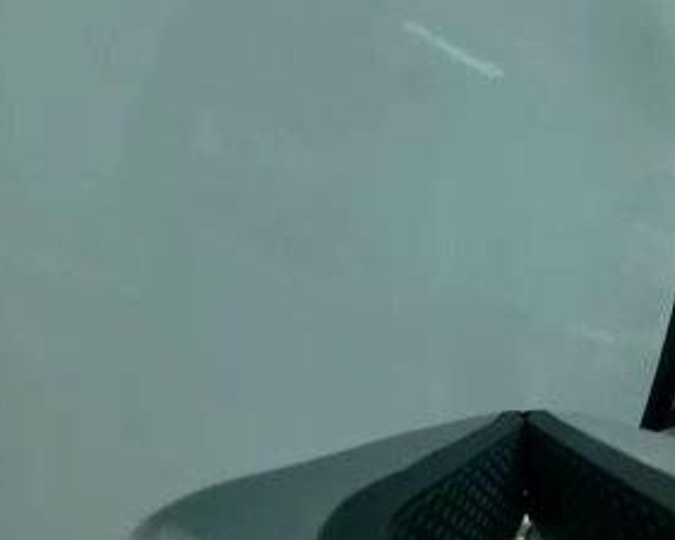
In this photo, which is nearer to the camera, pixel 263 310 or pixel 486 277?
pixel 263 310

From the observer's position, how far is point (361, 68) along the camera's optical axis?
0.418ft

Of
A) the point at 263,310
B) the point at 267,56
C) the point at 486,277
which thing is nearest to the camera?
the point at 267,56

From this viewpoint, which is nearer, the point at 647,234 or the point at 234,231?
the point at 234,231

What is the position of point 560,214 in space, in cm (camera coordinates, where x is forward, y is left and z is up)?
(16.9, -11.8, 2.9)

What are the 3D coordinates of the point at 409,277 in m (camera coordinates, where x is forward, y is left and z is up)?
(0.153, -0.029, -0.003)

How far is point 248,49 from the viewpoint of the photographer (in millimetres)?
117

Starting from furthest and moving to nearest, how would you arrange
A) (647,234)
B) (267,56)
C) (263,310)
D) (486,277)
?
(647,234) > (486,277) > (263,310) > (267,56)

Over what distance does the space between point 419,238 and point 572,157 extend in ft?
0.344

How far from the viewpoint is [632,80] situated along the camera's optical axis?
16.1 centimetres

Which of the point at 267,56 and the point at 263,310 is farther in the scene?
the point at 263,310

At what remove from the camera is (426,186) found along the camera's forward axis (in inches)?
5.72

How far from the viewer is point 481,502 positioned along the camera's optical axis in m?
0.079

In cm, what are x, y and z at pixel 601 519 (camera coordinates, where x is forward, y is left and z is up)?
(5.8, -5.0, -5.8)

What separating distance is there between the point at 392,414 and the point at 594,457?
10.7 centimetres

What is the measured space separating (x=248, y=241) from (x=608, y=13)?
0.780 ft

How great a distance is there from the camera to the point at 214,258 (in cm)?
13.2

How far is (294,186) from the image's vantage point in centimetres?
13.3

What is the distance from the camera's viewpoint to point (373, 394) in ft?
0.525

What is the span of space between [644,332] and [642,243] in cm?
8.1

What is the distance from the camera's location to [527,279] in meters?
0.172

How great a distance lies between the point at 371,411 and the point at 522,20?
0.652 feet
